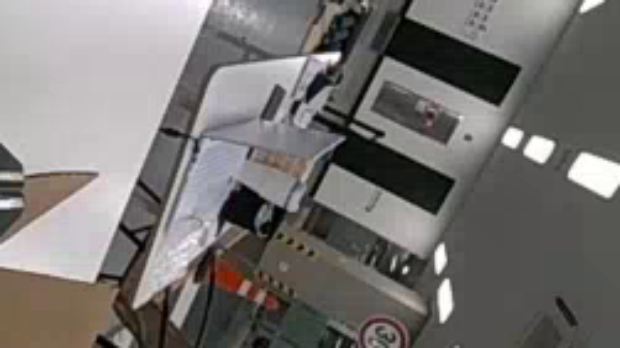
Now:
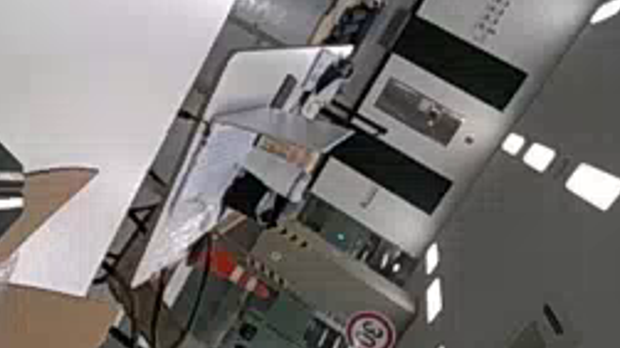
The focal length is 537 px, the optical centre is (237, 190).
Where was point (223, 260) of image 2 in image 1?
[230, 275]
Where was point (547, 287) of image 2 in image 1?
[557, 279]
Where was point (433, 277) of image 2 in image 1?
[442, 278]
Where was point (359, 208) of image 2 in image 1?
[363, 213]
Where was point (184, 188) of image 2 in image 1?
[178, 206]
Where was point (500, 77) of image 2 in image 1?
[493, 73]
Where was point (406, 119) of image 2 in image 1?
[404, 121]
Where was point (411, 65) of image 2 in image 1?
[404, 67]
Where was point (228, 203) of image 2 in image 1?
[226, 218]
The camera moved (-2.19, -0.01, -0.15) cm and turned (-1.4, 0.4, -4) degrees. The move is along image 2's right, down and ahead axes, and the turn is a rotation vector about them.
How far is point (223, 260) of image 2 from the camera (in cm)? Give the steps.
Same point in image 1: (230, 275)
Lens distortion: small
Without the rotation = (230, 275) rotated by (1.4, -0.4, 4) degrees = (221, 261)
Parallax in x = 221 − 223 = -2 px, too small to triangulate
Estimated depth ≈ 509.9 cm
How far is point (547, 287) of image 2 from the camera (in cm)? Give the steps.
Same point in image 1: (557, 279)
Lens distortion: small
Without the rotation = (557, 279) rotated by (1.4, -0.4, 4) degrees = (544, 287)
Parallax in x = 544 − 547 = -3 px, too small to triangulate
Estimated depth ≈ 442.5 cm
